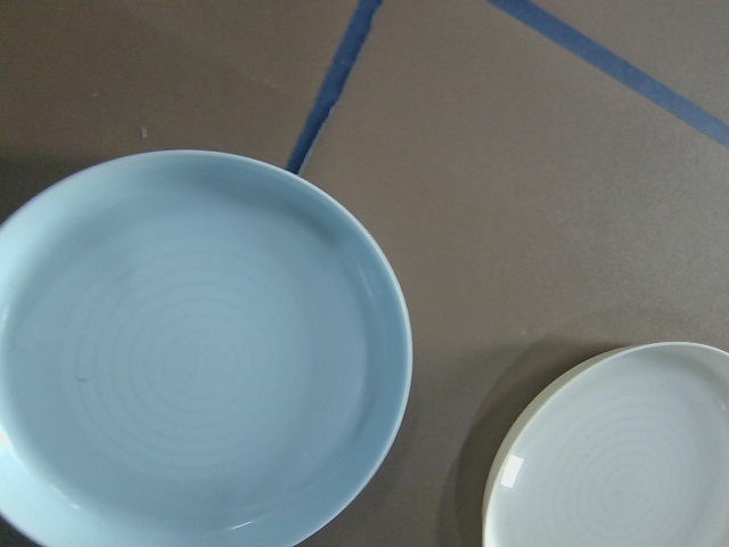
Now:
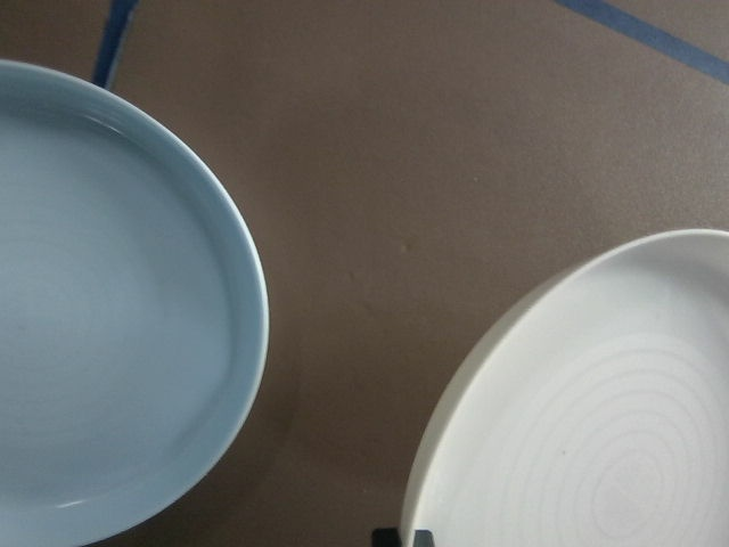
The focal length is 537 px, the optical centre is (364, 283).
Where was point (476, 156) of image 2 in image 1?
[599, 259]
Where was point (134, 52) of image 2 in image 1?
[329, 142]
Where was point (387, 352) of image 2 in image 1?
[496, 421]
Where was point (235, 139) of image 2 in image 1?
[400, 225]
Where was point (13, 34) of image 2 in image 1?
[230, 117]
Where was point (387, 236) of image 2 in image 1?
[513, 321]
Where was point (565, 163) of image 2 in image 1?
[673, 272]
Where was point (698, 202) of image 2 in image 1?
out of view
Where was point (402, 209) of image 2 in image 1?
[529, 298]
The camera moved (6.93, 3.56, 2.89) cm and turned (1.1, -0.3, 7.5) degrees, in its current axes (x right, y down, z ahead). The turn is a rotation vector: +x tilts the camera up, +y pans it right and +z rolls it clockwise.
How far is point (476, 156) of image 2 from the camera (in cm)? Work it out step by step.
Match in image 1: (599, 259)
Lens distortion: small
Without the rotation = (599, 259) rotated by (-1.1, 0.3, -7.5) degrees = (598, 239)
Shift in x = 598 - 476 = 122 px
Pixels from centre = 598 - 364 = 234 px
Depth = (focal length * move right - pixels from centre * move ahead) / shift = (537 * 6.93 - 234 * 2.89) / 122 = (3721.41 - 676.26) / 122 = 3045.15 / 122 = 25.0 cm
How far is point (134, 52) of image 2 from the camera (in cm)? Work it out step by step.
Match in image 1: (329, 142)
Lens distortion: small
Without the rotation = (329, 142) rotated by (-1.1, 0.3, -7.5) degrees = (315, 159)
Shift in x = 315 - 134 = 181 px
Pixels from centre = 315 - 364 = -49 px
Depth = (focal length * move right - pixels from centre * move ahead) / shift = (537 * 6.93 - (-49) * 2.89) / 181 = (3721.41 - (-141.61)) / 181 = 3863.02 / 181 = 21.3 cm
